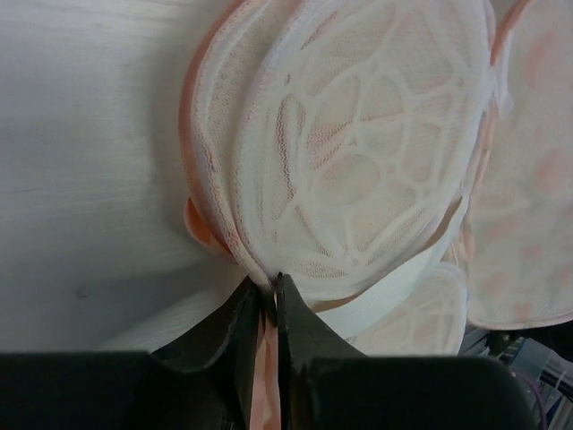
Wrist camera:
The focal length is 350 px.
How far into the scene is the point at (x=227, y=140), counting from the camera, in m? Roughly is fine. Around 0.12 m
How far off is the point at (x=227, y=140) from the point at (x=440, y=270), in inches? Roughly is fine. Around 7 in
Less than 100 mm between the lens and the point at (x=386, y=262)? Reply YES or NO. NO
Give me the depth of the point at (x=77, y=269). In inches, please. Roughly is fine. Around 5 in
